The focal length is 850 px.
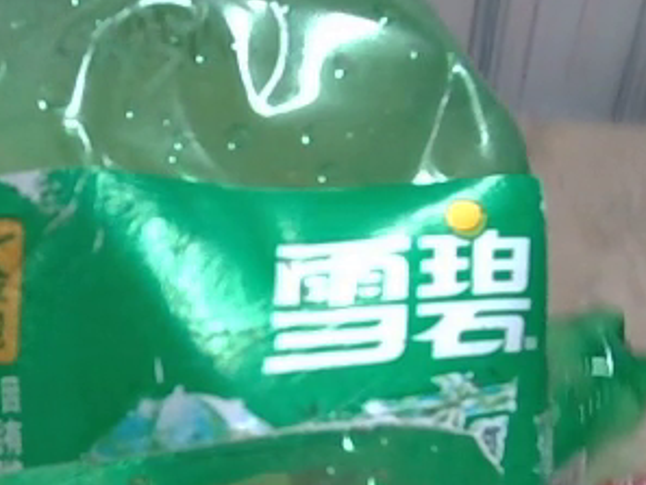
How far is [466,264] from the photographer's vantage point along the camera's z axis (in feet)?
0.20

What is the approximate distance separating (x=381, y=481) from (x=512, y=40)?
66.6 centimetres

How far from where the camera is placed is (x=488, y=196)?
0.06 m

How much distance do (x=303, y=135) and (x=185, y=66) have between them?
0.01m

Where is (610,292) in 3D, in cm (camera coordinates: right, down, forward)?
(15.7, 2.9, 49.9)

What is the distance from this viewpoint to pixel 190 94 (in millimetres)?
63

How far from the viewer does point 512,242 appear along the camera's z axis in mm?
65

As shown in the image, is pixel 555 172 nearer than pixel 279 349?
No

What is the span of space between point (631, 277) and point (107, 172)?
0.49m

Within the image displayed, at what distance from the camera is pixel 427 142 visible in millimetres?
66

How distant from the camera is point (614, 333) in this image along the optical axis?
391mm

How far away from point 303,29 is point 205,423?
0.03m

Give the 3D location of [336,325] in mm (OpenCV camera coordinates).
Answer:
(1, 6, 59)

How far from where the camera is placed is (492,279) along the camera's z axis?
0.208 feet

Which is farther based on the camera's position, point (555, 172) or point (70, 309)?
point (555, 172)

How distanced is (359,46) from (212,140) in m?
0.01

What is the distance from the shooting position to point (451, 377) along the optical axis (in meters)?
0.06

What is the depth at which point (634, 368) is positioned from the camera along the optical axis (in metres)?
0.39

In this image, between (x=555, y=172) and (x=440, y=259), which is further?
(x=555, y=172)

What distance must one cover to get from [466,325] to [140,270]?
2.3 centimetres

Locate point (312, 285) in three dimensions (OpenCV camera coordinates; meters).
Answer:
(-0.001, 0.003, 0.059)
